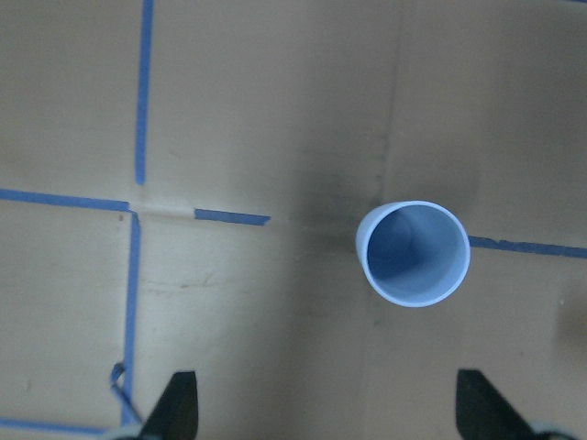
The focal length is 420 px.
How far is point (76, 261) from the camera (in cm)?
41.7
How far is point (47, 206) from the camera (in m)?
0.412
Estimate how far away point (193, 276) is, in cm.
41.8
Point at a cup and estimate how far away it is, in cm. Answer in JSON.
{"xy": [413, 243], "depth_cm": 40.7}
